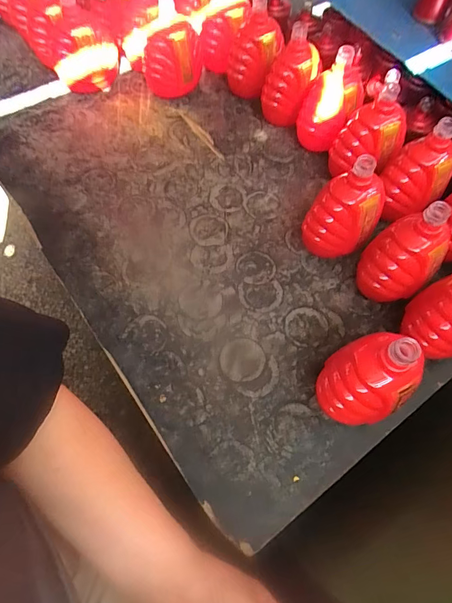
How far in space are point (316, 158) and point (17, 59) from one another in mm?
697

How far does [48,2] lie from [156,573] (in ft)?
2.90

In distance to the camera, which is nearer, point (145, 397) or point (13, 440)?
point (13, 440)

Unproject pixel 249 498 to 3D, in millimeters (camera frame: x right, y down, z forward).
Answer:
(28, 239, 453)

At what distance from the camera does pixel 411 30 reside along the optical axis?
3.348 ft

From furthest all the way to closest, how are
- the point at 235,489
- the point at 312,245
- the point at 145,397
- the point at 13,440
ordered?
the point at 312,245, the point at 145,397, the point at 235,489, the point at 13,440

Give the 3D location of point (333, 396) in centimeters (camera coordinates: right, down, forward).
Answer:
(12.8, 11.2, 44.1)

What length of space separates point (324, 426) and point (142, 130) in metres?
0.65

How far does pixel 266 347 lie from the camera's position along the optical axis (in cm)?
54.5

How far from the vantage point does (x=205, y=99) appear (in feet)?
2.57

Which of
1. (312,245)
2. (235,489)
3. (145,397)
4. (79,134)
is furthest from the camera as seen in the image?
(79,134)

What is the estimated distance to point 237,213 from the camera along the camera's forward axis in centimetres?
66.3

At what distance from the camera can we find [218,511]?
445 mm

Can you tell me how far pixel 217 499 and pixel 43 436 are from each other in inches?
9.07

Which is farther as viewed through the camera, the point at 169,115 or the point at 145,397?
the point at 169,115

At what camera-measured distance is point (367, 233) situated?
556 millimetres

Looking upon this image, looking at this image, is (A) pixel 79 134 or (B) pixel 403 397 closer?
(B) pixel 403 397

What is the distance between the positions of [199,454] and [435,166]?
52.3 cm

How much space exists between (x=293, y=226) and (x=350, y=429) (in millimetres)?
339

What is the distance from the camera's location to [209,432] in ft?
1.60

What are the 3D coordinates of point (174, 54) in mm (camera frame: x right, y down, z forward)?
(-96, -459, 691)

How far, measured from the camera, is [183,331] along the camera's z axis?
22.03 inches

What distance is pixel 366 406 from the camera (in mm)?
417
